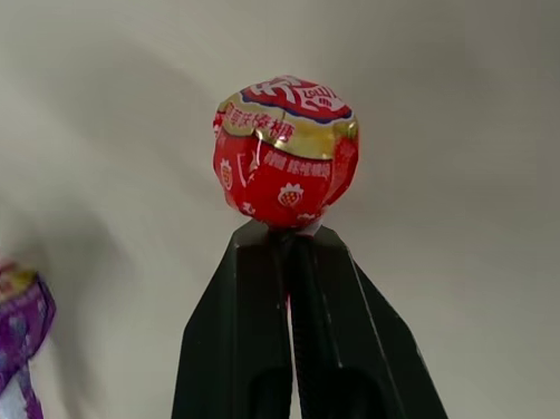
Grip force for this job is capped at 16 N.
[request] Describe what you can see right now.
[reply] A black gripper is at a round candy in a shiny red and gold wrapper, with part of a purple-wrapped item at the left edge against a pale background.
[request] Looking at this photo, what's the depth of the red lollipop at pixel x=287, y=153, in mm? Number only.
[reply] 76
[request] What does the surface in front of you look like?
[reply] It is a plain, pale surface with soft shadows on it.
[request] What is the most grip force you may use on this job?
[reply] 16 N
